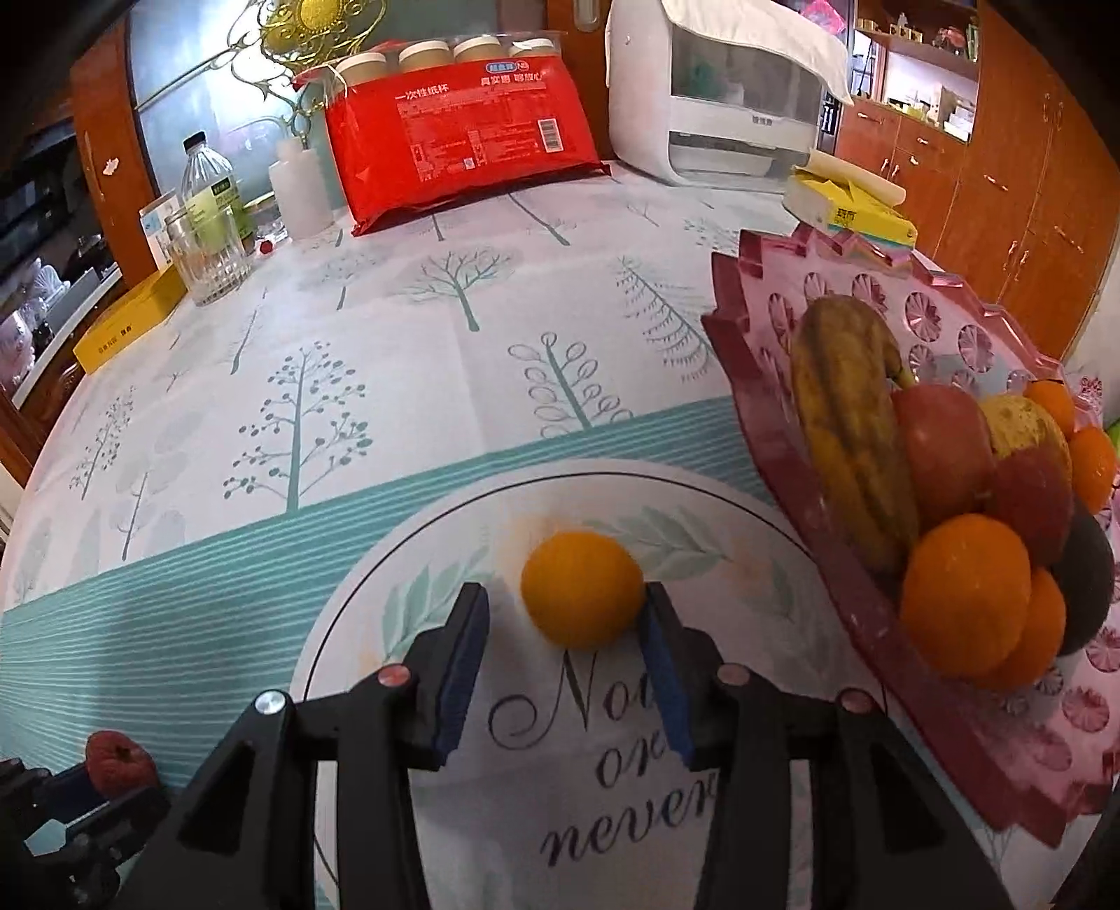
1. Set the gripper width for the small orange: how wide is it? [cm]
Around 3.2 cm
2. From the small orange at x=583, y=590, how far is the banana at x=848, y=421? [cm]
Around 8.2 cm
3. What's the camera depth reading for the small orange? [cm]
Around 10.5 cm
